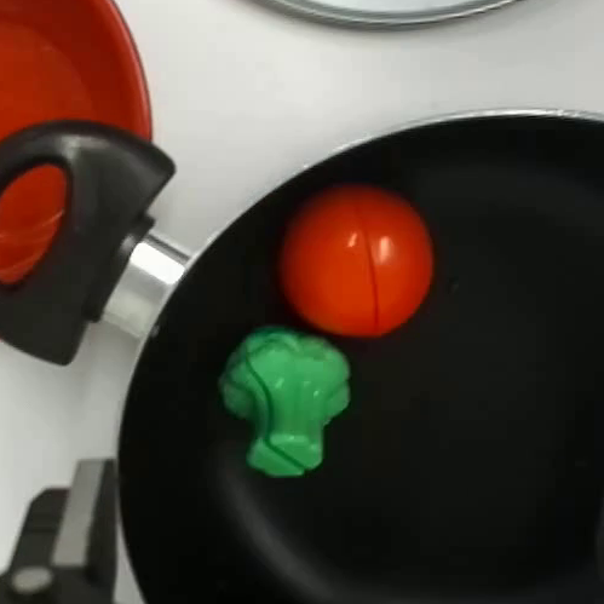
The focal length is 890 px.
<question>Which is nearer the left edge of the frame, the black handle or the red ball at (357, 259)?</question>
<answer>The black handle.</answer>
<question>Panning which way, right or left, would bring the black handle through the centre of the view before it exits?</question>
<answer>Left.</answer>
